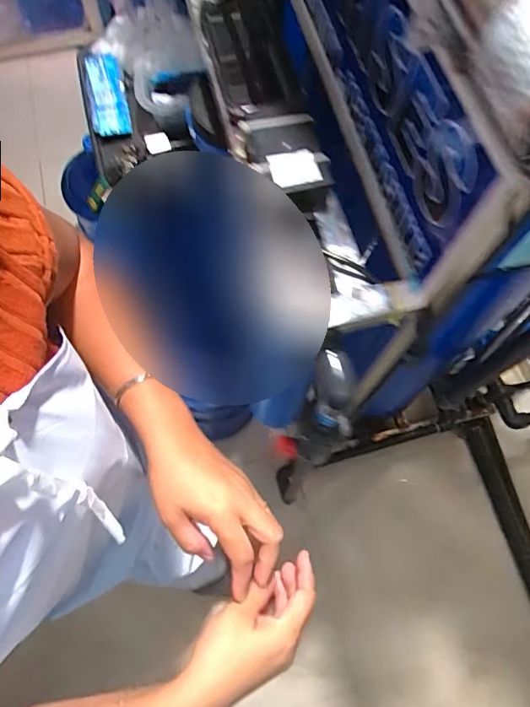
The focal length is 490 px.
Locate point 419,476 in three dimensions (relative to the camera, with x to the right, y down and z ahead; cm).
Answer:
(46.8, 37.1, 148.4)

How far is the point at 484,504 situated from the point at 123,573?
110.1 centimetres

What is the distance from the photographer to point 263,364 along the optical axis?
0.901 metres

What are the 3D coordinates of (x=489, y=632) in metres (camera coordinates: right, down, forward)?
(0.593, 0.738, 1.300)

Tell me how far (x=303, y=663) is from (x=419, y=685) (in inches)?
12.01

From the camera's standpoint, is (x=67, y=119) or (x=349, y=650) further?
(x=67, y=119)

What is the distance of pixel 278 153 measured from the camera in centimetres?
44.5

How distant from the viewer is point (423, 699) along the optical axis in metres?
1.247

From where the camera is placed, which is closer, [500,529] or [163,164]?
[163,164]

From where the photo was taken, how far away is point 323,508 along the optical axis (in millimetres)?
1487

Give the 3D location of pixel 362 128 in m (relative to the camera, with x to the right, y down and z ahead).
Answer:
(0.096, -0.221, 0.484)

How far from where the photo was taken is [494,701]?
1233 millimetres

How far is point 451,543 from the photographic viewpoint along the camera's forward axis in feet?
4.643

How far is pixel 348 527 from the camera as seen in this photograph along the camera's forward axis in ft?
4.818

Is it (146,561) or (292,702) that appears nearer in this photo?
(146,561)

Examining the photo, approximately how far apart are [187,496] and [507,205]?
0.312 m

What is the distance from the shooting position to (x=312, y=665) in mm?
1262

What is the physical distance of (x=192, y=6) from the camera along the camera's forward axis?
586mm

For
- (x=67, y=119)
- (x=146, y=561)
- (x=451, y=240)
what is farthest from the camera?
(x=67, y=119)

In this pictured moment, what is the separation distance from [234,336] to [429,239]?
1.784 ft

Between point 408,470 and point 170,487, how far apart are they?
4.051 feet

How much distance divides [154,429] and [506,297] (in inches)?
20.23

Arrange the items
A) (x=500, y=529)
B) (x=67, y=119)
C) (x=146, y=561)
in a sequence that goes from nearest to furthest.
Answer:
1. (x=146, y=561)
2. (x=500, y=529)
3. (x=67, y=119)
